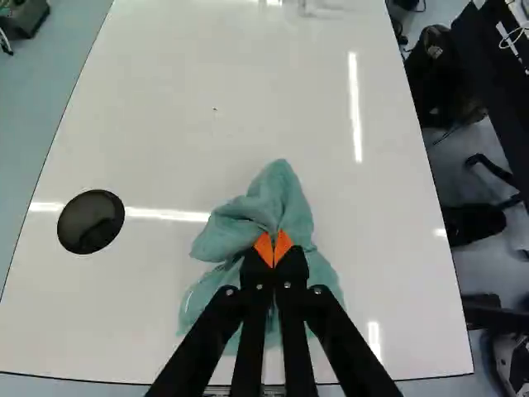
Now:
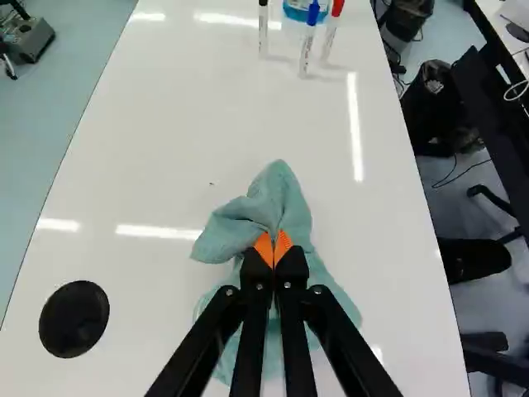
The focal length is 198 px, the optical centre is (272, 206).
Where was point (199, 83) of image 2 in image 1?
[200, 21]
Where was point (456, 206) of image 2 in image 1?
[454, 175]
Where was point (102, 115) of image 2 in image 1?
[109, 50]
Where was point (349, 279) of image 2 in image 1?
[345, 190]
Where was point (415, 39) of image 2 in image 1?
[417, 9]
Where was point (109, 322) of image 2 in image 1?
[125, 223]
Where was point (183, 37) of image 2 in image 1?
out of view
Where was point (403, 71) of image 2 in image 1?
[405, 42]
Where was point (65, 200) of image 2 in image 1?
[78, 123]
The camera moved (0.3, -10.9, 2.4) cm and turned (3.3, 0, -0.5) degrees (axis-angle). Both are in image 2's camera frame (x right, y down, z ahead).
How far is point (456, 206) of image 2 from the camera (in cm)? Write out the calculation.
Same point in image 1: (454, 175)
Lens distortion: small
Corrected for the turn = (454, 175) rotated by (-3.3, 0, 0.5) degrees = (453, 188)
Disparity in y = 188 − 206 = -18 px
Pixels from centre = 188 − 206 = -18 px
Depth = (focal length × move down − pixels from centre × move ahead) / disparity = (198 × (-10.9) − (-18) × 2.4) / (-18) = (-2158.2 − (-43.2)) / (-18) = -2115 / (-18) = 117.5 cm
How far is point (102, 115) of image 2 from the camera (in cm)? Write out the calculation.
Same point in image 1: (109, 50)
Lens distortion: too large to triangulate
Estimated depth ≈ 35.0 cm
